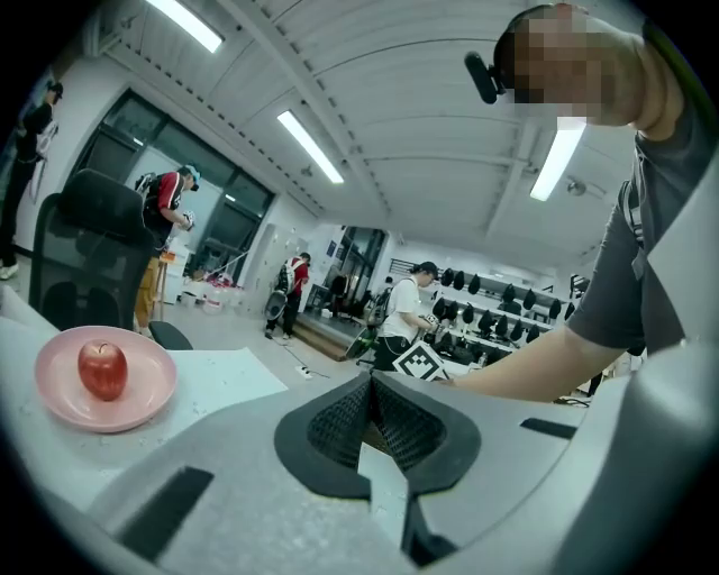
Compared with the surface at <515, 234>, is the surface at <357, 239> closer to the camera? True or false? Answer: False
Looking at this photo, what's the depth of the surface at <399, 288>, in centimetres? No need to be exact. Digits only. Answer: 149
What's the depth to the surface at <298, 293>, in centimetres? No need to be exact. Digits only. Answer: 265
